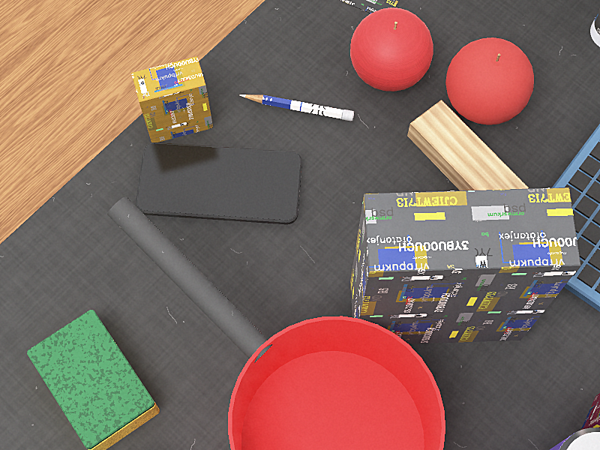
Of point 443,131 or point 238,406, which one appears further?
point 443,131

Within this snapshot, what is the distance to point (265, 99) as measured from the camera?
38.19 inches

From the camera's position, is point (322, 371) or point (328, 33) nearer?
point (322, 371)

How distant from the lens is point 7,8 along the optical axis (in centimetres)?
179.0

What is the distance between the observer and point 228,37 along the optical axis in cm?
100.8

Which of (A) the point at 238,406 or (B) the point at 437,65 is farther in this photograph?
(B) the point at 437,65

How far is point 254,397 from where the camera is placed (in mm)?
866

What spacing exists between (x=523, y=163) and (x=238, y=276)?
0.297 meters

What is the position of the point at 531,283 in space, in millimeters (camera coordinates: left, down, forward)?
(-173, 43, 734)

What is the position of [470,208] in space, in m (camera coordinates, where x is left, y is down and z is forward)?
(-0.124, -0.012, 0.716)

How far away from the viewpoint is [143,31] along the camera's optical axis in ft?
5.814

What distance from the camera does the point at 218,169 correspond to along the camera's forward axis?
943 mm

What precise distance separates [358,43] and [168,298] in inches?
11.84

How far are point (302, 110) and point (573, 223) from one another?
342 mm

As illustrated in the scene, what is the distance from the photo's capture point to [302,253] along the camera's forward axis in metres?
0.921

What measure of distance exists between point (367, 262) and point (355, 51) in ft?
0.983

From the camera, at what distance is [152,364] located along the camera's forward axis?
88.1cm
